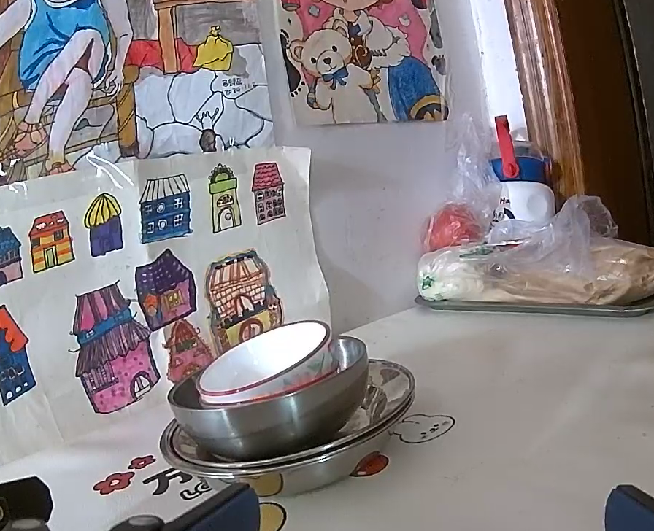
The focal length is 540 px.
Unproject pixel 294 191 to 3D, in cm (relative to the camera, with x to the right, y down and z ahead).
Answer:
(-3.7, -8.2, 59.9)

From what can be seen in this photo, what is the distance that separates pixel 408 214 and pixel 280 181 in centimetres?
19.0

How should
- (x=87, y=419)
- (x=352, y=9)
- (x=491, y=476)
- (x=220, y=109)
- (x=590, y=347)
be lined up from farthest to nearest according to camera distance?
(x=352, y=9), (x=220, y=109), (x=87, y=419), (x=590, y=347), (x=491, y=476)

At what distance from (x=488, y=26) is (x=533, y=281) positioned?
0.438 m

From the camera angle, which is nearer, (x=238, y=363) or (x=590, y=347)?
(x=238, y=363)

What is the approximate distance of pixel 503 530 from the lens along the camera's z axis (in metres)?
0.214

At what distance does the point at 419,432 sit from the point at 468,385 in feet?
0.264

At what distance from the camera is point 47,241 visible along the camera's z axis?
1.474 ft

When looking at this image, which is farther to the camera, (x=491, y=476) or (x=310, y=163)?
(x=310, y=163)

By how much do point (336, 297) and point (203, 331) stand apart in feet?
0.552

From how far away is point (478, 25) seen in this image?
76.1 centimetres

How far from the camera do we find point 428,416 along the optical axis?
1.167 feet

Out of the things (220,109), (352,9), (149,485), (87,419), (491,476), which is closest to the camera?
(491,476)

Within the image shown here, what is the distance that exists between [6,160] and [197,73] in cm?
21.1

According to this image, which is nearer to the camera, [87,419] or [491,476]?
[491,476]

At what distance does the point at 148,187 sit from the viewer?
504 millimetres

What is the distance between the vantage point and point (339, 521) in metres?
0.253

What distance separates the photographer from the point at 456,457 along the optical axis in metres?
0.292

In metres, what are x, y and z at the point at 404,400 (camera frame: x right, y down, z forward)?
(0.044, 0.078, 0.302)

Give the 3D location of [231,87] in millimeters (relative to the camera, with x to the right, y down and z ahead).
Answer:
(-106, -191, 555)

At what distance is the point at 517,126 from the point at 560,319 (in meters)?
0.363

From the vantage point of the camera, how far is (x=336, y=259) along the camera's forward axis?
0.633 meters

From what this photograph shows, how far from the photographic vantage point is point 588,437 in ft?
0.898
